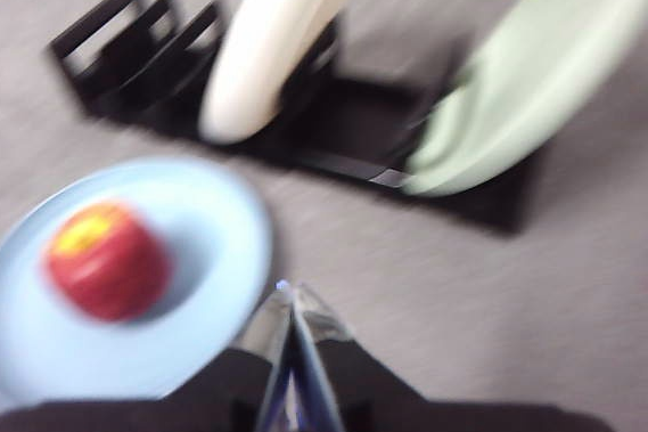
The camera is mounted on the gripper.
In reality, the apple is 72 millimetres wide.
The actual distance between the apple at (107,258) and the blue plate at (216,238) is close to 95 millimetres.
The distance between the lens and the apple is 285 millimetres.
